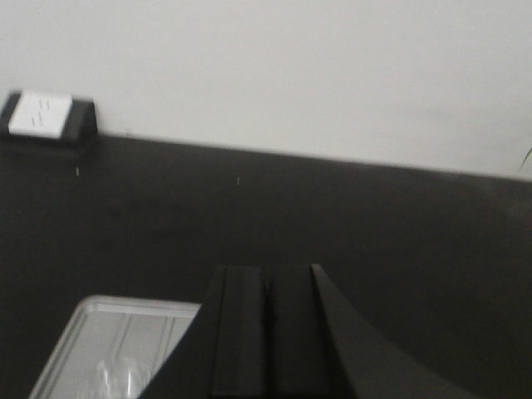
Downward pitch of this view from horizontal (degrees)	33
